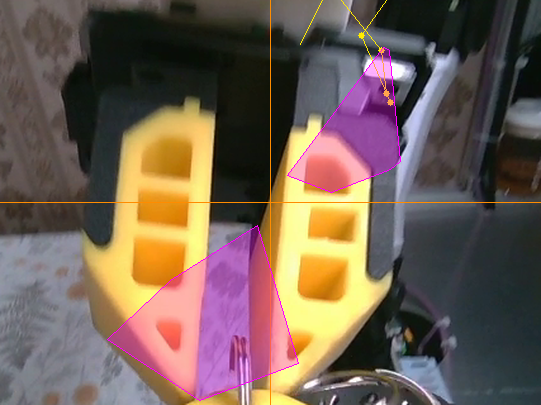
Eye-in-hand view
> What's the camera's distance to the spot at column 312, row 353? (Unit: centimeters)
9.7 cm
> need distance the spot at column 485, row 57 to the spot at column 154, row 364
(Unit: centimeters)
74.8 cm
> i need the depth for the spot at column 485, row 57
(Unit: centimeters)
72.6 cm
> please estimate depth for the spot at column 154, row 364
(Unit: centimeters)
9.3 cm
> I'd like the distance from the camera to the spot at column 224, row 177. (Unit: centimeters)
15.4 cm
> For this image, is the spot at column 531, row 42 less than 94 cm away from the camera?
yes
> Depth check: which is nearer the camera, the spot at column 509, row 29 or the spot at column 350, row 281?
the spot at column 350, row 281
